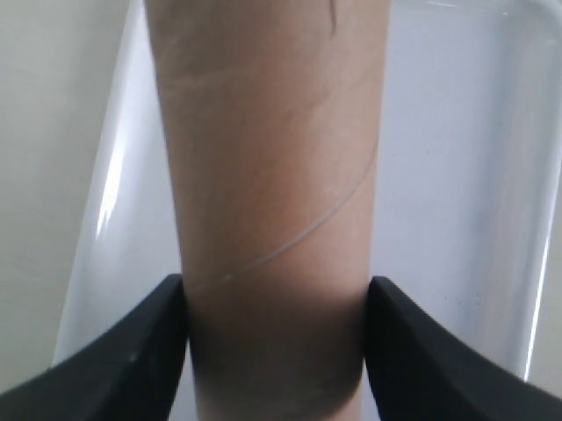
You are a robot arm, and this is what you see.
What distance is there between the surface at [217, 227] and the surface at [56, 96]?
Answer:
About 6.7 in.
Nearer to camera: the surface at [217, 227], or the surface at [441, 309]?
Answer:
That's the surface at [217, 227].
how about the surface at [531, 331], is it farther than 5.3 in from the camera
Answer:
Yes
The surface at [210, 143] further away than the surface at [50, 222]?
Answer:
No
